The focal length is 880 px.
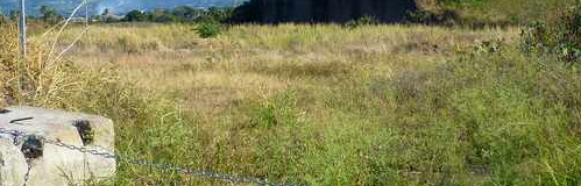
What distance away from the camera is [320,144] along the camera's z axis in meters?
6.10

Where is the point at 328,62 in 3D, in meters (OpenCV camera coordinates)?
(0.63, -0.51, 14.46)

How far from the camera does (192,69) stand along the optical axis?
14039mm

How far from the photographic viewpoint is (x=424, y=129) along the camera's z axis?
6794 millimetres

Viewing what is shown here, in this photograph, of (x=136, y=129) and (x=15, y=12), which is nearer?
(x=136, y=129)

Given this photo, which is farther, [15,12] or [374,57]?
[374,57]

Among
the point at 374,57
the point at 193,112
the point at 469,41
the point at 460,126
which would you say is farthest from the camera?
the point at 469,41

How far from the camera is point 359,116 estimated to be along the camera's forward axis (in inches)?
301

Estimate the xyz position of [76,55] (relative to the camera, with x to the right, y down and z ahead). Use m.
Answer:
(-4.15, -0.73, 16.98)

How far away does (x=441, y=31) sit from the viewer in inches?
812

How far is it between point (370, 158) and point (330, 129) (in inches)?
27.3

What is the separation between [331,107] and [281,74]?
4464 mm

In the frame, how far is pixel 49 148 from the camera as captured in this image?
16.4 feet

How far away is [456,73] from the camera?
9200 mm

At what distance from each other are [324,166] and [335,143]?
621 millimetres

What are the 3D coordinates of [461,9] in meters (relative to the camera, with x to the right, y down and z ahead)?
(5.71, -2.78, 29.36)

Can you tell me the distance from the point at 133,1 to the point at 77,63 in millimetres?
1184

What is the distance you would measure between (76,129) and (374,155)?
1.91 m

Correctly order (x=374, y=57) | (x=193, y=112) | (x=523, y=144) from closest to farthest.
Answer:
1. (x=523, y=144)
2. (x=193, y=112)
3. (x=374, y=57)

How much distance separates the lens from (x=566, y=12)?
1156 cm

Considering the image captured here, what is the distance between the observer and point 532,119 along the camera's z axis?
20.7ft

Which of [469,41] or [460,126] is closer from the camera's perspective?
[460,126]

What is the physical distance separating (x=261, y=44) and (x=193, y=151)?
1401 centimetres
